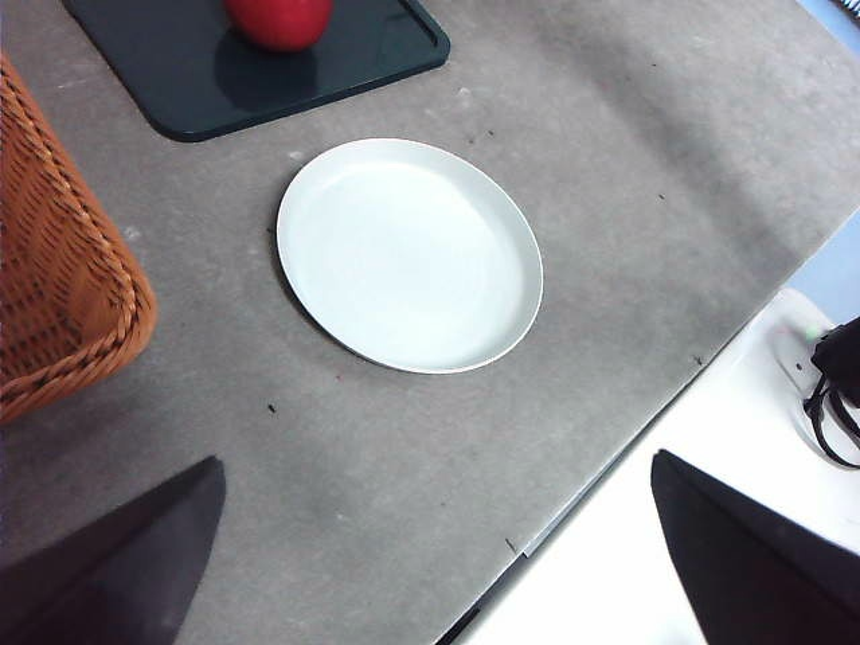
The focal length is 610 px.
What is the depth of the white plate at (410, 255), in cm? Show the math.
Actual size ≈ 18.7 cm
Edge pixels: (314, 160), (506, 352)
Size in pixels = √((506 - 314)² + (352 - 160)²) = 272 px
Distance from the camera = focal length × actual size / size in pixels = 610 × 18.7 / 272 = 41.9 cm
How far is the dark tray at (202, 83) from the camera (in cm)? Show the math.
Actual size ≈ 23.6 cm
Edge pixels: (114, 70), (425, 70)
Size in pixels = 425 - 114 = 311 px
Distance from the camera = focal length × actual size / size in pixels = 610 × 23.6 / 311 = 46.3 cm
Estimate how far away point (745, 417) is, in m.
0.46
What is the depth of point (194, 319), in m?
0.36
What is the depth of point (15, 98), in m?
0.31
